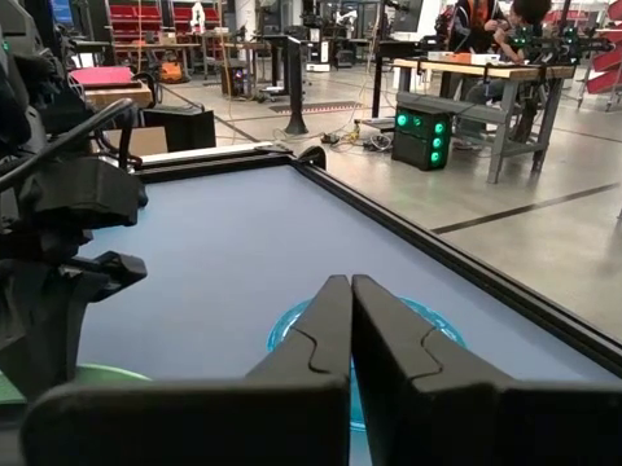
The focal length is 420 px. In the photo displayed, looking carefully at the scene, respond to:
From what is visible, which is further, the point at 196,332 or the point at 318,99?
the point at 318,99

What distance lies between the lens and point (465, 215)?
9.650 feet

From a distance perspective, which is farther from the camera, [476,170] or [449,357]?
[476,170]

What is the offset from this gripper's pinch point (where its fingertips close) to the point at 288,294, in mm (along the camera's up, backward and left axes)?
(-46, -326, 33)

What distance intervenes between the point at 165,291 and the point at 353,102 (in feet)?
16.623

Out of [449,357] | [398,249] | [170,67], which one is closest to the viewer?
[449,357]

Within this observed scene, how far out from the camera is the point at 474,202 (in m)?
3.176

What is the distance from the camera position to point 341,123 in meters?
4.850

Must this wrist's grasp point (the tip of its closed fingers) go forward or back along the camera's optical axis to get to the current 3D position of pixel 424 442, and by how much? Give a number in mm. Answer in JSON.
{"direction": "back", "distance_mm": 53}

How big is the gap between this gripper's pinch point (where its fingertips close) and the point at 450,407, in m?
0.060

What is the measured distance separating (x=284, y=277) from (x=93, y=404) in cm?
43.3

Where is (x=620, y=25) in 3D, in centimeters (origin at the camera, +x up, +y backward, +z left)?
(218.0, -432.9, -324.2)

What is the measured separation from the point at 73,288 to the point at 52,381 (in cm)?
5.7

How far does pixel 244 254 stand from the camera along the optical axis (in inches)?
20.34

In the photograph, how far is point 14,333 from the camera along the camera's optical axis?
23.7cm

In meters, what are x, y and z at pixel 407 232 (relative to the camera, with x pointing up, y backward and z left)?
(0.001, -0.556, -0.129)

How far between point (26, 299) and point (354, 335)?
235 mm

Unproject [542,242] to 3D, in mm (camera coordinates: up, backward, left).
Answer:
(-62, -2639, -1472)

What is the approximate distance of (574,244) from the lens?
103.30 inches

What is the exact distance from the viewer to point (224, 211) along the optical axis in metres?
0.645

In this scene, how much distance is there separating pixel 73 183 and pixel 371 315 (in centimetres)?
22.6

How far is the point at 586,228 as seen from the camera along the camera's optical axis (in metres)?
2.824

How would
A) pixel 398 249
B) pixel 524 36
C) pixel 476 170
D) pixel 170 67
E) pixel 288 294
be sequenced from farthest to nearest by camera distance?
pixel 170 67
pixel 476 170
pixel 524 36
pixel 398 249
pixel 288 294

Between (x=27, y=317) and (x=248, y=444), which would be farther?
(x=27, y=317)

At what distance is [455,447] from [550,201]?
12.158 feet

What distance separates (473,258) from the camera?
480 mm

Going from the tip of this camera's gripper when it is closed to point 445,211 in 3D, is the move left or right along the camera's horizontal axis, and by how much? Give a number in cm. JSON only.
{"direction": "right", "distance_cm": 96.5}
